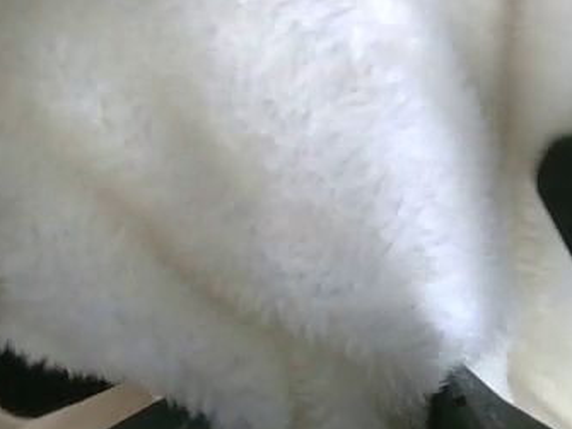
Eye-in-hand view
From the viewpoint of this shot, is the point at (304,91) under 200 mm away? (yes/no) Yes.
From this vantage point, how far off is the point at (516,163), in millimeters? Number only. 146
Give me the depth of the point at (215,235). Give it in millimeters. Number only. 118
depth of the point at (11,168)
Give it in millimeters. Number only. 110
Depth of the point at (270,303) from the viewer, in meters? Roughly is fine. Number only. 0.12
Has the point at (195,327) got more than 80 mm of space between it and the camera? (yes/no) Yes.
